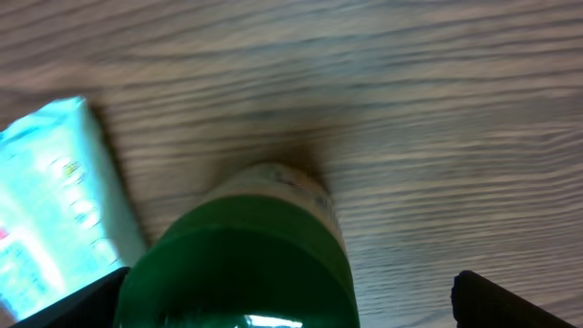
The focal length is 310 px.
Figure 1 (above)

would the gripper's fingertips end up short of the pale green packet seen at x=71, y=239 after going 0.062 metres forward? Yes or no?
no

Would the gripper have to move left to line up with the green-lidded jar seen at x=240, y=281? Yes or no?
yes

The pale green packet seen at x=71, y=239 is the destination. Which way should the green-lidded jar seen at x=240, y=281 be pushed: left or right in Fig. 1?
left

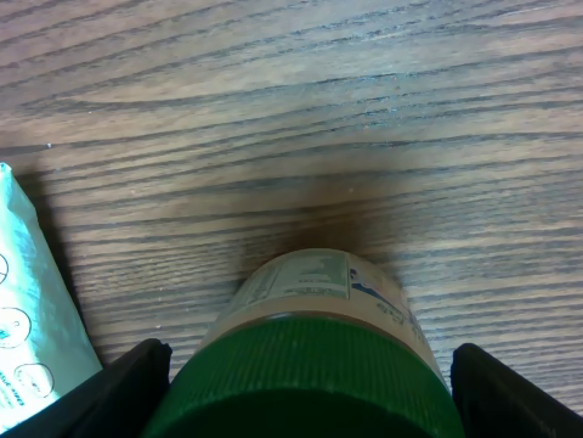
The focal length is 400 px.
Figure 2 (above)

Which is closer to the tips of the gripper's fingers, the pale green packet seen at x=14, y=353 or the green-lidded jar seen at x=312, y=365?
the green-lidded jar

